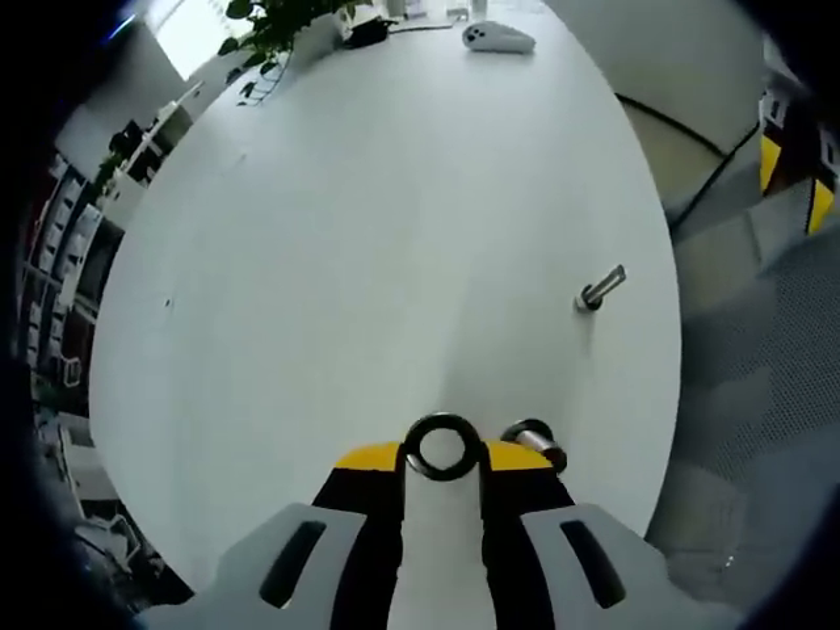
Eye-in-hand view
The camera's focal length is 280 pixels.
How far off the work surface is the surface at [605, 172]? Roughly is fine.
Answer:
Around 0 centimetres
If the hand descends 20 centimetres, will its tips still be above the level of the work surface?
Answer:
No
